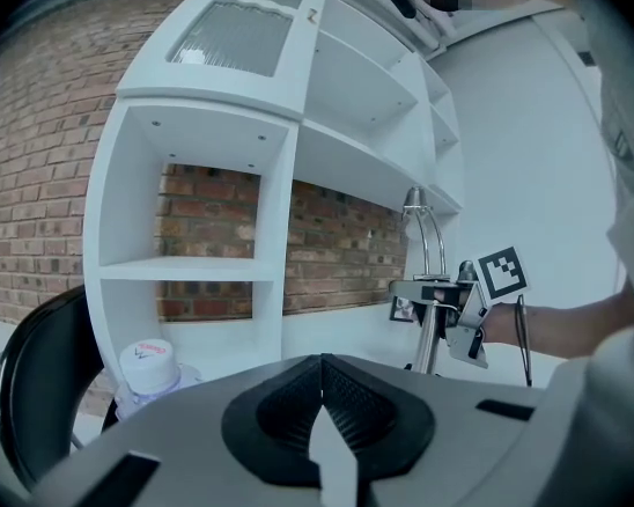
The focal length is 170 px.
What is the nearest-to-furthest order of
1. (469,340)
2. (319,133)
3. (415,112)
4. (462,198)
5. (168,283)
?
1. (469,340)
2. (319,133)
3. (168,283)
4. (415,112)
5. (462,198)

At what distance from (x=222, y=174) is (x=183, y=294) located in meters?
0.37

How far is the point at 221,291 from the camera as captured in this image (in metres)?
0.48

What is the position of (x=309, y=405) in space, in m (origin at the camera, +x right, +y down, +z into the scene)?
(-0.004, 0.086, 0.078)

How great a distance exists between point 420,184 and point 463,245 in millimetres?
355

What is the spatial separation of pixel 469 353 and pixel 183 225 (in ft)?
2.17

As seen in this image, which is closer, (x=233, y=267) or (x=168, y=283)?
(x=233, y=267)

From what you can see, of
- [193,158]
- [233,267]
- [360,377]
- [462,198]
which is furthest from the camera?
[462,198]

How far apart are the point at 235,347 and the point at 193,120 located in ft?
1.72

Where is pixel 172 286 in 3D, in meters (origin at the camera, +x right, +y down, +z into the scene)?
(-0.412, 0.089, 0.411)

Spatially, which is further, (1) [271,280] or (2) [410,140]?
(2) [410,140]

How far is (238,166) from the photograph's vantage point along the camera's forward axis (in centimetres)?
38.4

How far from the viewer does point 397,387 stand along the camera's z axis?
2.38 inches

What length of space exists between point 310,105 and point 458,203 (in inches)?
24.77

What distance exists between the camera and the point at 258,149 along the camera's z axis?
31.0 centimetres

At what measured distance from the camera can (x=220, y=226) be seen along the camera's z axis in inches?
18.53

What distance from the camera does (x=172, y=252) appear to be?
1.354 ft

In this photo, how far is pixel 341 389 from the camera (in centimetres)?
7.6

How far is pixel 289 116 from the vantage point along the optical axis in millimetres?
238

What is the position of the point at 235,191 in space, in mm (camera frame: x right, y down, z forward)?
(-242, -187, 483)

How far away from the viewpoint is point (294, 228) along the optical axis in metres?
0.58

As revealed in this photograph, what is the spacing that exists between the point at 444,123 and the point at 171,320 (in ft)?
3.72
